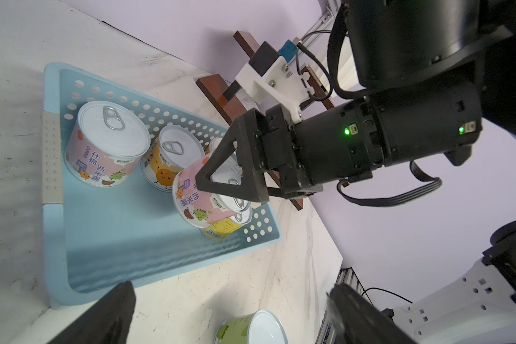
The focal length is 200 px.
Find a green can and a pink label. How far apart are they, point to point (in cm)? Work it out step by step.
Green can: at (250, 340), depth ≈ 22.7 cm
Pink label: at (101, 169), depth ≈ 22.5 cm
Gap across the image ≈ 24.2 cm
Depth gap = 22.7 − 22.5 = 0.2 cm
Total distance = √(gap across the image² + depth gap²) = √(24.2² + 0.2²) = 24.2 cm
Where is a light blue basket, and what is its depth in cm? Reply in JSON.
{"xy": [117, 234], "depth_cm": 23.9}
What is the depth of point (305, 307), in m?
0.430
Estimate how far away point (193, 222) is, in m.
0.238
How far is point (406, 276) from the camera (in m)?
0.645
